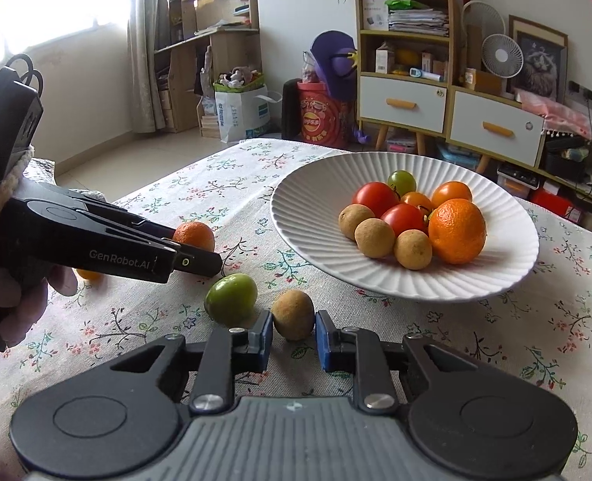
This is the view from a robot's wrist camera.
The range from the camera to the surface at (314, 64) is 1.174 meters.
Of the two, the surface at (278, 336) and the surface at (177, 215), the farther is the surface at (177, 215).
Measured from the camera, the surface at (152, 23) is 1.505 meters away.
